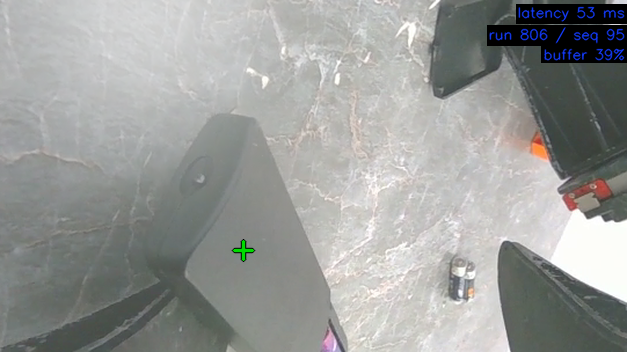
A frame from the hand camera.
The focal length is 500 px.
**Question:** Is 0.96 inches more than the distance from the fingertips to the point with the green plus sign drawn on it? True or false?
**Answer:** false

